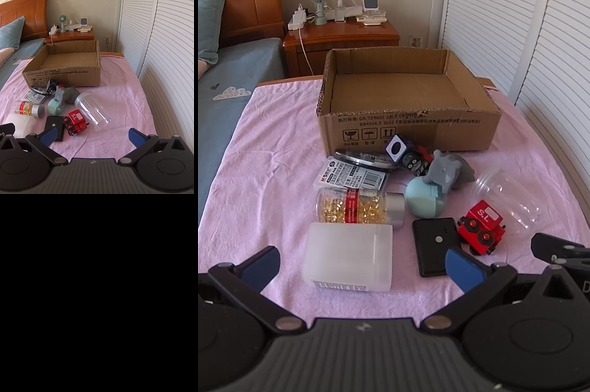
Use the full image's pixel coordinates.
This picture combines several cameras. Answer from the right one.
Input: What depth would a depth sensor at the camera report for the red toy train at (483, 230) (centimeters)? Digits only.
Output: 25.5
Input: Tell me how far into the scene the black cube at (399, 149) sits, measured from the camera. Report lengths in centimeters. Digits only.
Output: 32.4
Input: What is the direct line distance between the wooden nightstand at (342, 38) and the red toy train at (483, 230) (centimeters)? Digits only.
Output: 92.0
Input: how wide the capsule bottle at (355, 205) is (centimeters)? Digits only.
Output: 3.6
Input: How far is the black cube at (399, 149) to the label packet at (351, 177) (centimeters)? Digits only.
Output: 7.1
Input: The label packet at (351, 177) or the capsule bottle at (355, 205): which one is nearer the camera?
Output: capsule bottle
